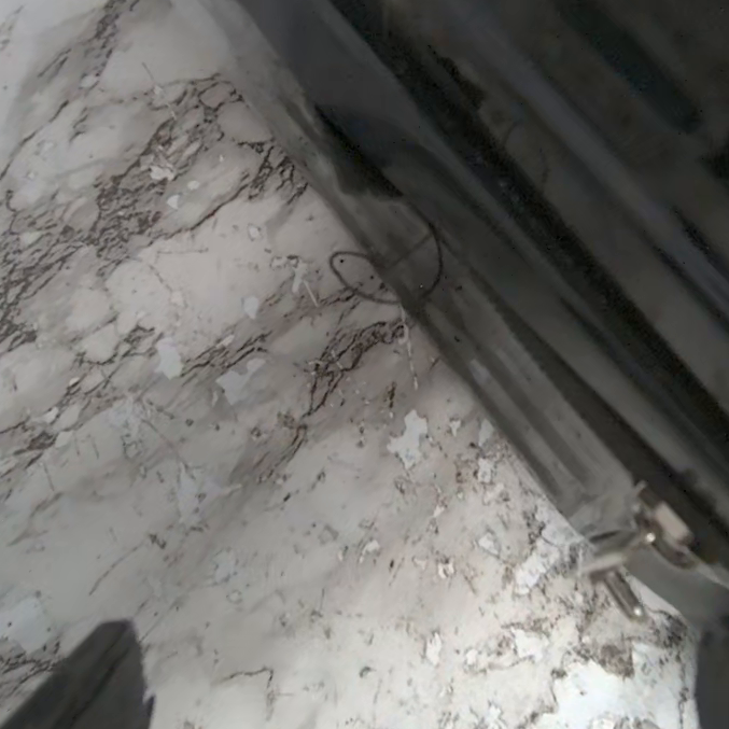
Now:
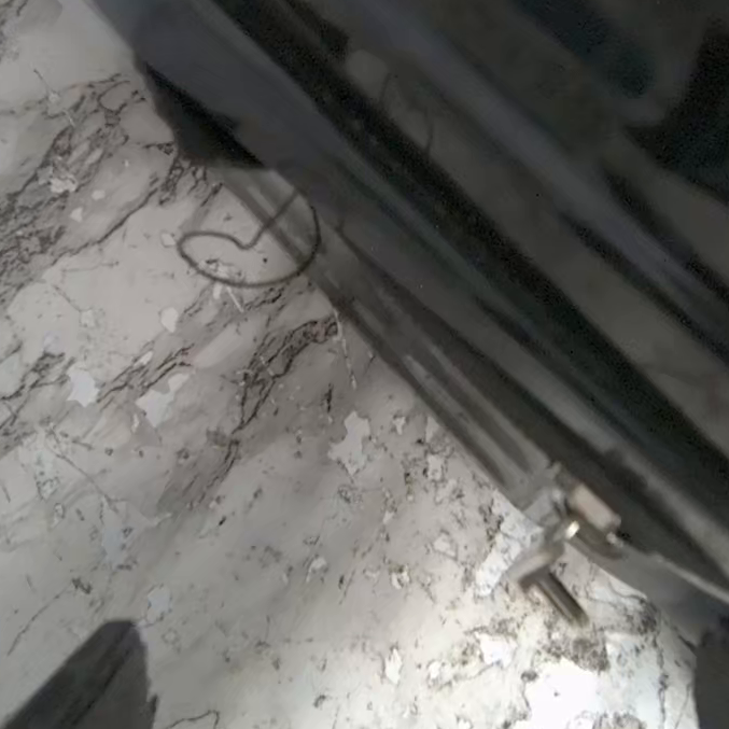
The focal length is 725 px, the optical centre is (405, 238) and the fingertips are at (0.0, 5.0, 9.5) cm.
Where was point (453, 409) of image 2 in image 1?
[514, 417]
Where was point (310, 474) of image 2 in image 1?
[370, 463]
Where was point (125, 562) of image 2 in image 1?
[197, 524]
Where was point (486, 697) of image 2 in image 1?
[516, 687]
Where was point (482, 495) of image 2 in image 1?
[527, 501]
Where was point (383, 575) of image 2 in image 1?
[430, 564]
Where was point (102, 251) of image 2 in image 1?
[194, 237]
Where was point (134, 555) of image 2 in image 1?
[205, 519]
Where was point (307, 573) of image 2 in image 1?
[361, 554]
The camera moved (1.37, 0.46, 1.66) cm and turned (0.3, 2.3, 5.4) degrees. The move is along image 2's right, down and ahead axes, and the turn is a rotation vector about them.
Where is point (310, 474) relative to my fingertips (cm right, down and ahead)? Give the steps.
Same point in image 1: (370, 463)
Lens distortion: small
Corrected for the turn = (370, 463) rotated by (-0.3, -2.3, -5.4) degrees = (362, 471)
Parallax in x = 362 - 310 = 52 px
Pixels from centre = 362 - 405 = -43 px
Depth = (focal length × move right - pixels from centre × move ahead) / parallax = (725 × 1.37 - (-43) × 1.66) / 52 = (993.25 - (-71.38)) / 52 = 1064.63 / 52 = 20.5 cm
Right of the camera ≈ -2.7 cm
Down from the camera ≈ 6.2 cm
Offset = (right, down, depth) - fingertips = (-2.7, 6.2, 20.5) - (0.0, 5.0, 9.5) = (-2.7, 1.2, 11.0) cm
Between the fingers? no
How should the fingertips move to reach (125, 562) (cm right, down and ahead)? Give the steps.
Same point in image 1: (197, 524)
Lens distortion: small
Corrected for the turn = (197, 524) rotated by (-0.3, -2.3, -5.4) degrees = (193, 552)
Parallax in x = 193 - 125 = 68 px
Pixels from centre = 193 - 405 = -212 px
Depth = (focal length × move right - pixels from centre × move ahead) / parallax = (725 × 1.37 - (-212) × 1.66) / 68 = (993.25 - (-351.92)) / 68 = 1345.17 / 68 = 19.8 cm
Right of the camera ≈ -7.6 cm
Down from the camera ≈ 8.3 cm
Offset = (right, down, depth) - fingertips = (-7.6, 8.3, 19.8) - (0.0, 5.0, 9.5) = (-7.6, 3.3, 10.3) cm
Between the fingers? no
